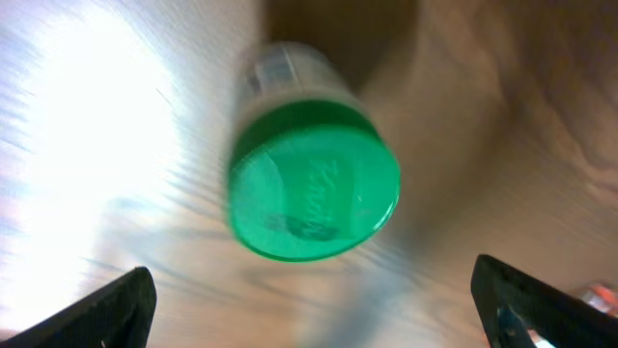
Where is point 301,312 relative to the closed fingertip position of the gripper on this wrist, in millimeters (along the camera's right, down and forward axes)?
(-4, 110, 229)

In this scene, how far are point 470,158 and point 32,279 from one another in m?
0.337

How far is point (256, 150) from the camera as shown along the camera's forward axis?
0.331 ft

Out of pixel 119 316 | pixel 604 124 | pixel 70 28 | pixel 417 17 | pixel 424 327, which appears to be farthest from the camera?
pixel 424 327

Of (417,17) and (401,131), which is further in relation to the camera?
(401,131)

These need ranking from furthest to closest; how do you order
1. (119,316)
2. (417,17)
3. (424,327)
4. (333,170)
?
1. (424,327)
2. (417,17)
3. (333,170)
4. (119,316)

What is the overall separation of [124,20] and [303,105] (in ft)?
0.330

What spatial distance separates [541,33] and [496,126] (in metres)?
0.062

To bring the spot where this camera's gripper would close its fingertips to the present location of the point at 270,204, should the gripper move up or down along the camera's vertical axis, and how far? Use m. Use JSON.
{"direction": "up", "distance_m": 0.023}

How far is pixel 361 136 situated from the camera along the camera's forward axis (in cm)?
10.5

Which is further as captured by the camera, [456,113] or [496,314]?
[456,113]

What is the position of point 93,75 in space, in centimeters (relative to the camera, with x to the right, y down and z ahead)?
(-10.6, -4.8, 15.4)

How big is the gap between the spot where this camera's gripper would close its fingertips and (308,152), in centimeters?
4.3

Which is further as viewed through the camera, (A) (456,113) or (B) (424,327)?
(B) (424,327)

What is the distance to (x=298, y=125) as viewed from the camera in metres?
0.102

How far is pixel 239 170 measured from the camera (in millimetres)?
103

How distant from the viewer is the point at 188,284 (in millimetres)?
264

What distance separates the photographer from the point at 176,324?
29.5 cm

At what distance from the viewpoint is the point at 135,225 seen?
0.705ft

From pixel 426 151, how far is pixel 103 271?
0.839 ft

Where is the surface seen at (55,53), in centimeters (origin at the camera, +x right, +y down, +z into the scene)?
(-11.7, -5.6, 14.5)

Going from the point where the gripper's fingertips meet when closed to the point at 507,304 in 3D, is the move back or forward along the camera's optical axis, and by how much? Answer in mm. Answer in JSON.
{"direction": "back", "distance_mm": 17}

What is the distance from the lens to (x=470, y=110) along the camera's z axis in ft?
0.686

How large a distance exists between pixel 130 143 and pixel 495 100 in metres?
0.231

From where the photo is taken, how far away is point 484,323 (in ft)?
0.275

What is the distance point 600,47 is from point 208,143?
255 millimetres

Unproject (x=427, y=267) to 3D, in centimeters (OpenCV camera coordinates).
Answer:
(12.3, 9.6, 31.6)
